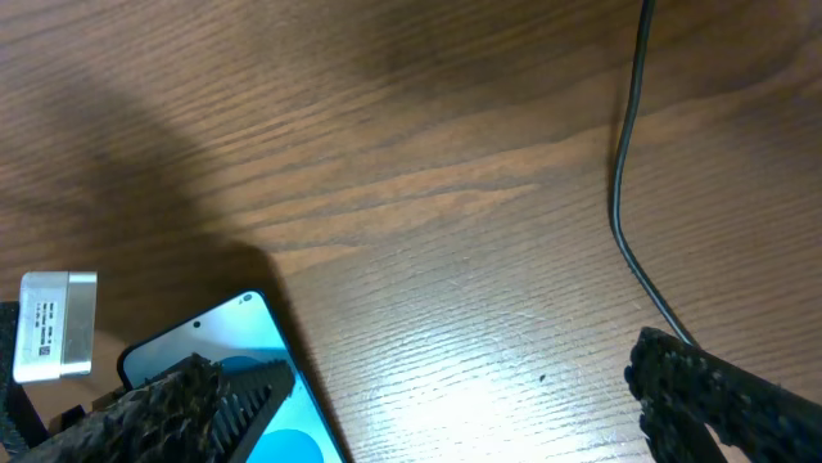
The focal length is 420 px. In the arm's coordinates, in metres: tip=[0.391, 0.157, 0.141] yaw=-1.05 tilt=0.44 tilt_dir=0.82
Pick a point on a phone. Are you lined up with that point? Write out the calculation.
Phone: at (233, 333)
Going straight down, the gripper lands at: (443, 288)
Gap right in the picture ≈ -0.109 m
Gap up in the picture ≈ -0.022 m
Picture right, in the arm's axes = (cos(yaw), sin(yaw)) = (cos(-1.05), sin(-1.05)) = (0.498, -0.867)
Picture up, in the arm's axes = (-sin(yaw), cos(yaw)) = (0.867, 0.498)
Move = gap right · picture right + gap up · picture up = -0.109 · (0.498, -0.867) + (-0.022) · (0.867, 0.498) = (-0.073, 0.084) m
Target = tip + move = (0.391, 0.157) + (-0.073, 0.084) = (0.318, 0.241) m
Distance to move = √((-0.073)² + 0.084²) = 0.111 m
Lined up (within 0.02 m)? 0.111 ≥ 0.02, so no
